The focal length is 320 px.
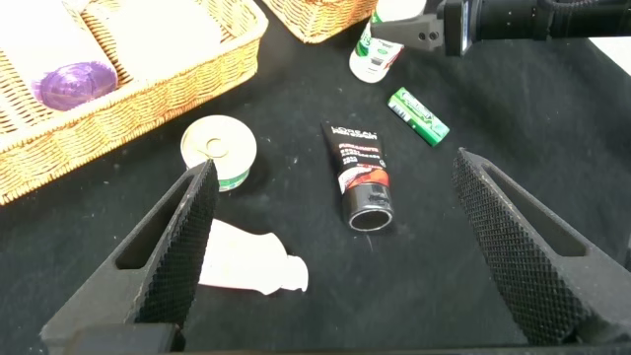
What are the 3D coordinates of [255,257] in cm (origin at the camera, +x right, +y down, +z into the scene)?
(-4.4, 6.7, 26.3)

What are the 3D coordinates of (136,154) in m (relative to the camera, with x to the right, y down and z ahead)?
(-0.164, -0.021, 0.301)

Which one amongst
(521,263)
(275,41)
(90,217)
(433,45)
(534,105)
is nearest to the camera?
(521,263)

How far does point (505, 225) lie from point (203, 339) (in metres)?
0.242

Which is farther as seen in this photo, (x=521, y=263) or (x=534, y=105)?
(x=534, y=105)

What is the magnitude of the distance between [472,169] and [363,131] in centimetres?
27.3

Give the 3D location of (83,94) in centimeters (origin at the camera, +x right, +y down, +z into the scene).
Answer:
(-19.6, -7.1, 27.3)

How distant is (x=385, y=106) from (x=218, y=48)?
0.215m

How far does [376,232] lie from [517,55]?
0.433 m

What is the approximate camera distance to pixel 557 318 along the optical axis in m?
0.072

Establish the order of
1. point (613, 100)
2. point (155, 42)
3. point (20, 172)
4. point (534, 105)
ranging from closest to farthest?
point (20, 172) < point (155, 42) < point (534, 105) < point (613, 100)

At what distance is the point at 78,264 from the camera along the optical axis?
0.251 m

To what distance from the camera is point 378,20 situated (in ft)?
1.133

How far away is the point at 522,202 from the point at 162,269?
0.099 meters

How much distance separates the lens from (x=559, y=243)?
0.266 feet

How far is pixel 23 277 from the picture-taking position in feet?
0.781

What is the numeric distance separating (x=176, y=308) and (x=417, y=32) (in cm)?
30.1

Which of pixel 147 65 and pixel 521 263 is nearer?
pixel 521 263

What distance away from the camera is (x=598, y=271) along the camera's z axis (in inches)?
2.82

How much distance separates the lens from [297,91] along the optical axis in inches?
15.02

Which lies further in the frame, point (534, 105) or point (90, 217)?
point (534, 105)

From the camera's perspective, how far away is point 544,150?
1.483 feet

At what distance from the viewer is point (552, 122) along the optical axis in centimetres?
48.2
